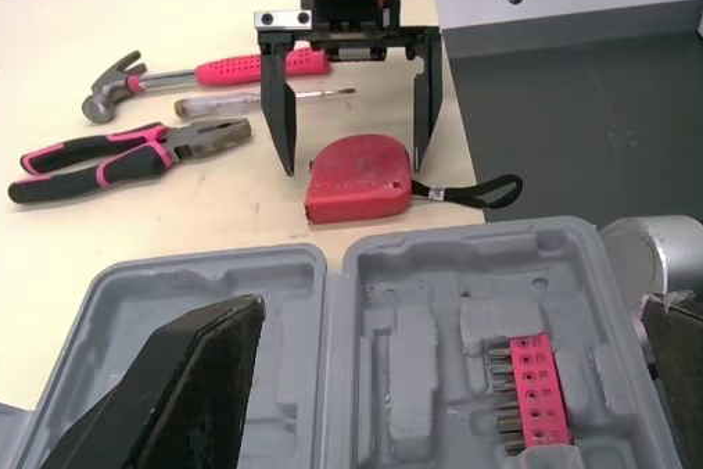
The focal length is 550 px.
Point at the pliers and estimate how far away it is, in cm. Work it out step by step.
Position in the image: (147, 150)
Endpoints: (14, 182), (249, 125)
Size in the image = √((249 - 14)² + (182 - 125)²) = 242 px
Actual size ≈ 14.9 cm
Distance = focal length × actual size / size in the image = 550 × 14.9 / 242 = 33.9 cm
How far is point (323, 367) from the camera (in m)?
0.223
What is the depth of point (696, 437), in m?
0.083
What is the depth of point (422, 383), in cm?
21.3
